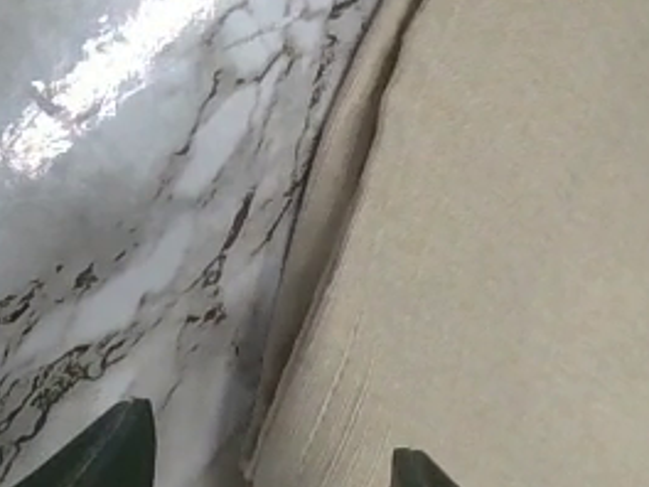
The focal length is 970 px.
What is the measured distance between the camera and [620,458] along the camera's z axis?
11.32 inches

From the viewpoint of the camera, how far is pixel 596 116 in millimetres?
239

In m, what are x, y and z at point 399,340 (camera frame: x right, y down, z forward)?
(0.017, 0.022, 0.214)

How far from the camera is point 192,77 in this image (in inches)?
6.86

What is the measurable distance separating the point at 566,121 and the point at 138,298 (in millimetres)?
113

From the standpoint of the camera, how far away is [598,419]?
27.3cm

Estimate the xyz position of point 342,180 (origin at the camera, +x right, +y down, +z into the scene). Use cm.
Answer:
(0.4, -1.2, 20.0)

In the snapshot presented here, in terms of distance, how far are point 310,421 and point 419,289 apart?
3.8cm

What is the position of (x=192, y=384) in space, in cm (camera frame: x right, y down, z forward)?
(-2.6, 2.8, 18.9)

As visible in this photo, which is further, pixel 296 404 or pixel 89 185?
pixel 296 404

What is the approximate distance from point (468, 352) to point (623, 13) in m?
0.089

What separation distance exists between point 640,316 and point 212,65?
155mm

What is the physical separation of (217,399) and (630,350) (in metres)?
0.136

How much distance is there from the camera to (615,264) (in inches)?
10.18

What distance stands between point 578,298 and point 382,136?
0.295 ft

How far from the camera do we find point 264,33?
18.1 cm

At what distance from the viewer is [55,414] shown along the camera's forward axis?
0.172 meters

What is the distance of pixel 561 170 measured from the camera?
23.4cm

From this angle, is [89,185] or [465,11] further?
[465,11]

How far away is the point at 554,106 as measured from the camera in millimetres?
227
